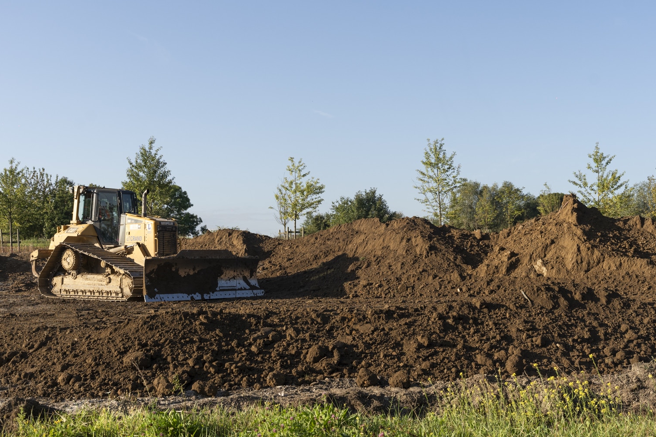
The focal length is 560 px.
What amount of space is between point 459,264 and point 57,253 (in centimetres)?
1159

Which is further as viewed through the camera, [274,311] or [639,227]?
[639,227]

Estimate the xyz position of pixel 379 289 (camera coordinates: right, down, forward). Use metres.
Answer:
(1.44, 2.01, 15.78)

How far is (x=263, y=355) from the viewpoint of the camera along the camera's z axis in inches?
292

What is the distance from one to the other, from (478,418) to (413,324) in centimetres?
391

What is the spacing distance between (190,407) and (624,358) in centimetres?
584

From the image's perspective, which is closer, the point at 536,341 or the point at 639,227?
the point at 536,341

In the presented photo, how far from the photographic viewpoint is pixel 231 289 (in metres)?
15.7

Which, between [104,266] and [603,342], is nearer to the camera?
[603,342]

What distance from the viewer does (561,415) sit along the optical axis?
4.86 metres

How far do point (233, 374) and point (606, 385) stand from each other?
423 cm

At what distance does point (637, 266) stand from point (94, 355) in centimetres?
1292

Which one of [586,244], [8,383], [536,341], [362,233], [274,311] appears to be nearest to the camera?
[8,383]

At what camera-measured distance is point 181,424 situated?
4.27m

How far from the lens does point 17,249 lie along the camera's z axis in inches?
1243

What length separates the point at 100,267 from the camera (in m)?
16.2

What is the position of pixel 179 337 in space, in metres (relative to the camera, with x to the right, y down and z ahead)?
(-2.02, 1.62, 7.65)

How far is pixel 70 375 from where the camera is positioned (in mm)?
6668

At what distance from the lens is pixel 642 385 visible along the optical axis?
612cm

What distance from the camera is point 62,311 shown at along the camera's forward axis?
13306mm

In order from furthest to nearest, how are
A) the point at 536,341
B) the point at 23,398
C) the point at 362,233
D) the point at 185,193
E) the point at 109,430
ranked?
1. the point at 185,193
2. the point at 362,233
3. the point at 536,341
4. the point at 23,398
5. the point at 109,430

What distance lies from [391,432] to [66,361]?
4.81 m

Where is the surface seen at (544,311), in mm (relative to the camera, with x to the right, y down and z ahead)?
(3843, 1650, 9969)
